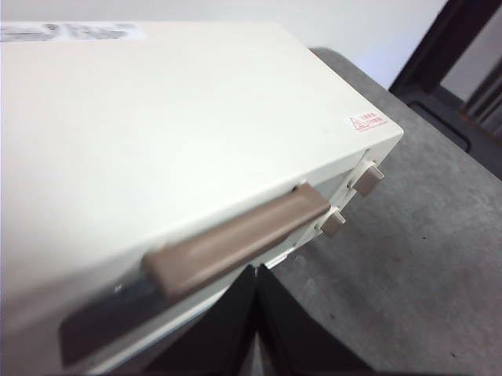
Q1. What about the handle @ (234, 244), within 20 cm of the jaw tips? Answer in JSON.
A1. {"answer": true}

